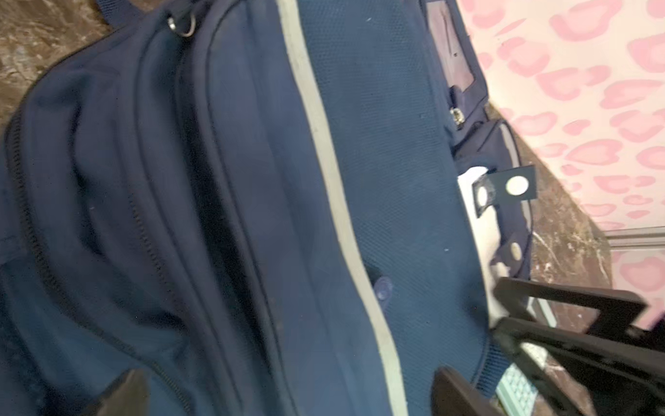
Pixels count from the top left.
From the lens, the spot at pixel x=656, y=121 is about 0.556 m away.
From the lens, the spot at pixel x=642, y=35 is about 0.453 m away.
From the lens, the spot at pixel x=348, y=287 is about 0.142 m away.
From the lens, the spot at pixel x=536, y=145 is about 0.651 m away.
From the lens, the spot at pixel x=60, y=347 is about 0.126 m away.
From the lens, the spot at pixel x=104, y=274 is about 0.115 m away.
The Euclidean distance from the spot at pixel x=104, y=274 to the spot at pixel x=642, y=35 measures 0.614 m.
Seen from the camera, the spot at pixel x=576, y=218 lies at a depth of 0.693 m.
